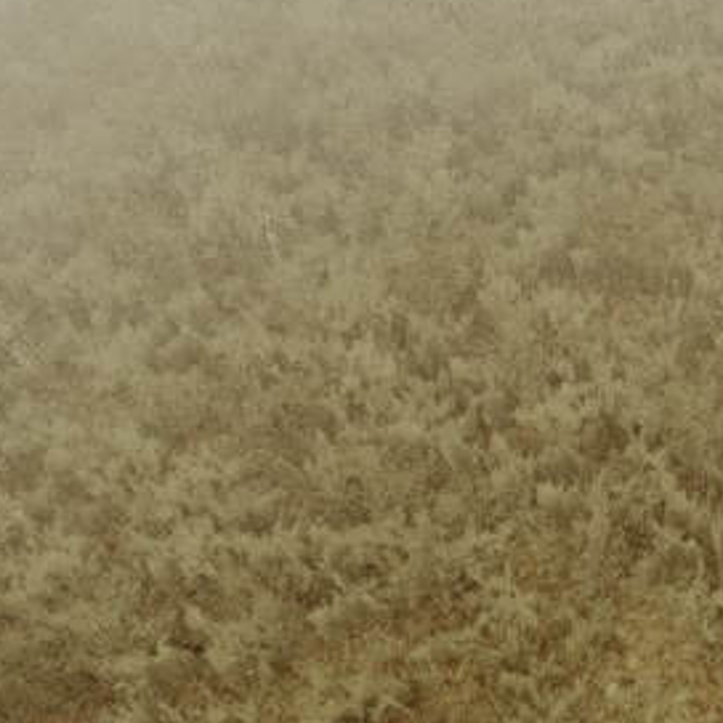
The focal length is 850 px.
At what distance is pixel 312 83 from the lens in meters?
9.27

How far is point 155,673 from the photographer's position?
4.57m

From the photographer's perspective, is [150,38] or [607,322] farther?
[150,38]

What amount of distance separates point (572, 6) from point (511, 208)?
352cm

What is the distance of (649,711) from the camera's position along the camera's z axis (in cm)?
352

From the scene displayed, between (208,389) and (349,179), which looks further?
(349,179)

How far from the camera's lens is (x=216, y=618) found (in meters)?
5.01

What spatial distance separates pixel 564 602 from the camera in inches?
158

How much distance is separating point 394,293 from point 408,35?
3972 mm

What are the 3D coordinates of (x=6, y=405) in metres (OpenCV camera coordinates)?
(-2.39, 0.39, 6.63)

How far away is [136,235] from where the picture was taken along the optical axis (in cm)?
745

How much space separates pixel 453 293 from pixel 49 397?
3084 millimetres

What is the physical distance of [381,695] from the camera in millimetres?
4050

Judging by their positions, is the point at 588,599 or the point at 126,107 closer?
the point at 588,599

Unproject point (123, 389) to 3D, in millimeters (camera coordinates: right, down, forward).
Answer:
(-1666, 277, 6800)

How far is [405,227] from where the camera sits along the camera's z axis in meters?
7.11

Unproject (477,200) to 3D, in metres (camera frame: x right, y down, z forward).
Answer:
(0.96, -1.21, 7.07)

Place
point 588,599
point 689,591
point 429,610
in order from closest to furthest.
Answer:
point 689,591, point 588,599, point 429,610

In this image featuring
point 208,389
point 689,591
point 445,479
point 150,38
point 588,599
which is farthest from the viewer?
point 150,38

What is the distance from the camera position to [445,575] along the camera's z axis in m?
4.16

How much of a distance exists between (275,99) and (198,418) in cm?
355

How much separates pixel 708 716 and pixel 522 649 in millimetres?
1000

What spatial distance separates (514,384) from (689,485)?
133 cm
